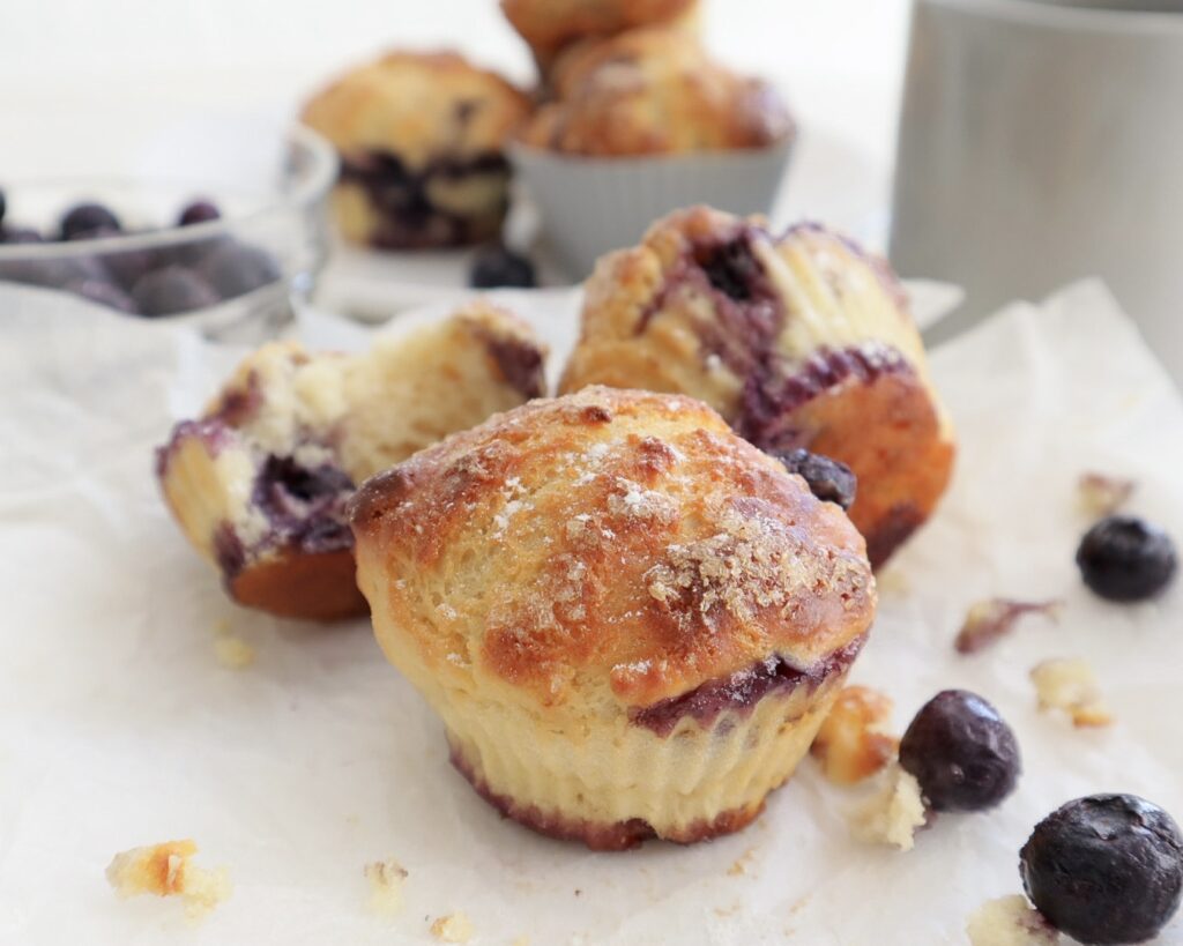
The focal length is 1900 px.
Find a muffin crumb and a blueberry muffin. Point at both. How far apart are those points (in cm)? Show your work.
Muffin crumb: pixel (168, 876), depth ~ 24.5 cm
Blueberry muffin: pixel (614, 611), depth ~ 24.4 cm
Difference in the image plane ~ 6.7 cm
Depth difference = 24.5 - 24.4 = 0.1 cm
Distance = sqrt(difference in the image plane**2 + depth difference**2) = sqrt(6.7**2 + 0.1**2) = 6.7 cm
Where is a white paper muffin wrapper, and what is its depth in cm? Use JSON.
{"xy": [639, 193], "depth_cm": 46.1}
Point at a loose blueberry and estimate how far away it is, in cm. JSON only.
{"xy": [961, 752], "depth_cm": 25.8}
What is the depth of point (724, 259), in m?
0.301
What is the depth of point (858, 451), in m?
0.298
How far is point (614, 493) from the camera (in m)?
0.252
